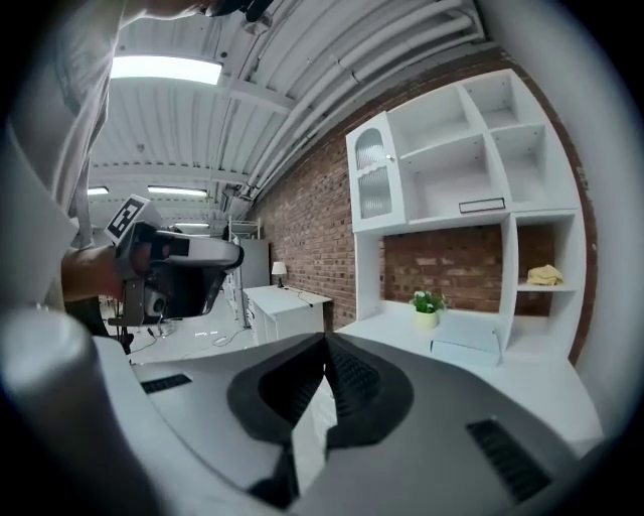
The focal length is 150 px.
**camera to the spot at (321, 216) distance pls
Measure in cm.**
152.0

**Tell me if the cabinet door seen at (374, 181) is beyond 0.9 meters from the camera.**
no

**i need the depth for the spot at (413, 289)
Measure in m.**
0.853

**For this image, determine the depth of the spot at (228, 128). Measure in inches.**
57.7

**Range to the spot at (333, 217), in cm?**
138.6

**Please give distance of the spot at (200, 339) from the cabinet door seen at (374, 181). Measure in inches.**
111.1

